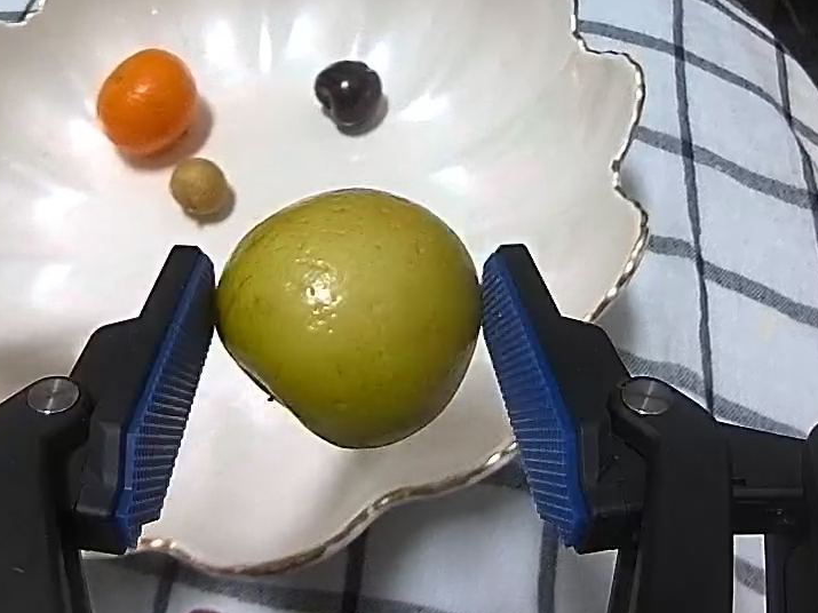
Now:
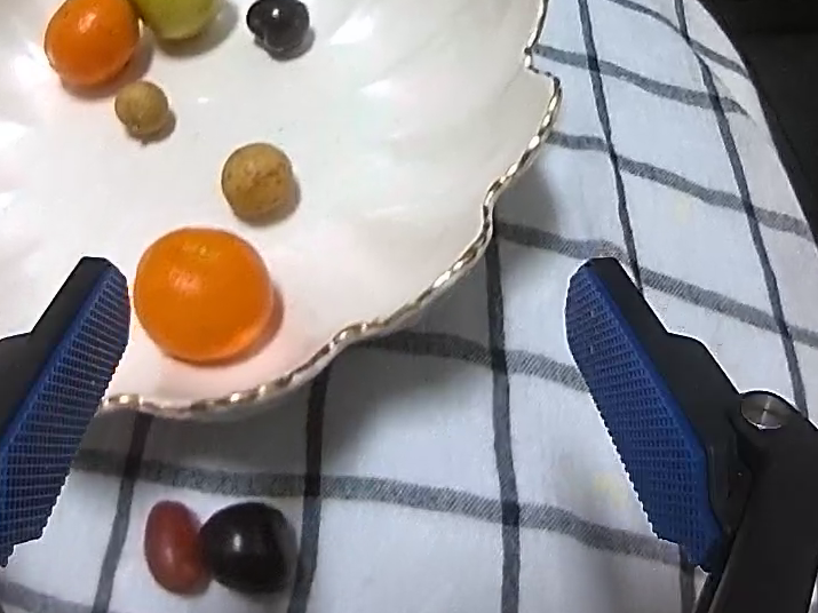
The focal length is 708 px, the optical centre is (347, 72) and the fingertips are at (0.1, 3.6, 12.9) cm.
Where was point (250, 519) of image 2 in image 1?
out of view
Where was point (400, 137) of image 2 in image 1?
[474, 235]
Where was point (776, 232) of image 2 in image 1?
out of view
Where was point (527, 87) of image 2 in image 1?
[610, 215]
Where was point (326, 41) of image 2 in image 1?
[398, 116]
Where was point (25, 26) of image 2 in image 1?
[82, 84]
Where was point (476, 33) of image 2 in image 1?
[561, 125]
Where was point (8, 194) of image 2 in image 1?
[58, 268]
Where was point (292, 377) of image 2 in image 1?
[325, 548]
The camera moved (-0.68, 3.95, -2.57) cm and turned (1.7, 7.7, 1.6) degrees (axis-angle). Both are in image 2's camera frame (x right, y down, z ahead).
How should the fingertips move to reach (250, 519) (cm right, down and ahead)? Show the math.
Same point in image 1: out of view, so can't triangulate
Estimated depth ≈ 16.4 cm
Right of the camera ≈ -2.7 cm
Down from the camera ≈ 12.2 cm
Offset = (right, down, depth) - fingertips = (-2.7, 12.2, 16.4) - (0.1, 3.6, 12.9) = (-2.8, 8.6, 3.5) cm
Between the fingers? no
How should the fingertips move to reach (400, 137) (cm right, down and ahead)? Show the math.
Same point in image 1: (474, 235)
Lens distortion: small
Corrected for the turn = (474, 235) rotated by (-1.7, -7.7, -1.6) degrees = (383, 252)
Shift in y = 252 - 137 = 115 px
Pixels from centre = 252 - 72 = 180 px
Depth = (focal length * move down - pixels from centre * move ahead) / shift = (708 * 3.95 - 180 * (-2.57)) / 115 = (2796.6 - (-462.6)) / 115 = 3259.2 / 115 = 28.3 cm
Right of the camera = (x - centre x) * depth / focal length = (400 - 347) * 28.3 / 708 = 2.1 cm
Down from the camera = (y - centre y) * depth / focal length = (137 - 72) * 28.3 / 708 = 2.6 cm
Offset = (right, down, depth) - fingertips = (2.1, 2.6, 28.3) - (0.1, 3.6, 12.9) = (2.0, -1.0, 15.4) cm
Between the fingers? no
